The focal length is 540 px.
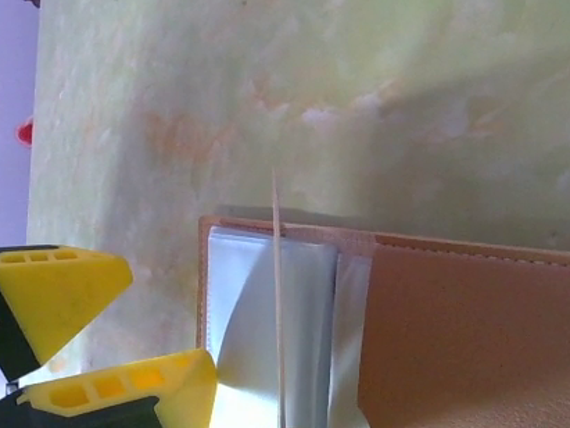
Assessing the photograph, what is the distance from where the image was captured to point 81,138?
0.415 metres

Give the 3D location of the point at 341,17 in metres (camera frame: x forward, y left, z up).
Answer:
(0.163, -0.017, 0.058)

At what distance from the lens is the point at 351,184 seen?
15.3 centimetres

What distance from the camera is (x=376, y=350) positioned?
129 mm

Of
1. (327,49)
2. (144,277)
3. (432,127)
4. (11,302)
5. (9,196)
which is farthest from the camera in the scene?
(9,196)

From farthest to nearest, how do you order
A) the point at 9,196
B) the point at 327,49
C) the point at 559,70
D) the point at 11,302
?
the point at 9,196, the point at 11,302, the point at 327,49, the point at 559,70

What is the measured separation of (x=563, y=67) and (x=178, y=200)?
18.2cm

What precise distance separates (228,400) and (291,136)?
0.301 ft

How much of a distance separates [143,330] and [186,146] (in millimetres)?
100

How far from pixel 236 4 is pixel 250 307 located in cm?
12.2

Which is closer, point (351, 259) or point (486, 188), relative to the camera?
point (486, 188)

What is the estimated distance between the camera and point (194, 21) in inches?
9.89

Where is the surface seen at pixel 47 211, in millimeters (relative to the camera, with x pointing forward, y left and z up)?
(509, 226, 2)

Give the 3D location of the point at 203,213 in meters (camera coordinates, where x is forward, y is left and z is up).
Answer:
(0.230, 0.035, 0.000)

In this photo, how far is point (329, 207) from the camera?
0.161m

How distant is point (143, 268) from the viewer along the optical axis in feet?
0.934

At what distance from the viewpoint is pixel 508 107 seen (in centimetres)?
11.4

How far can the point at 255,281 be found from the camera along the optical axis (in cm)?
16.9

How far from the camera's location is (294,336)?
15.1 cm

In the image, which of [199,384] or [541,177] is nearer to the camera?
[541,177]

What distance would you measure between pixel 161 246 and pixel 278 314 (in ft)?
0.432

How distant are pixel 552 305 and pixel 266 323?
8.7 centimetres
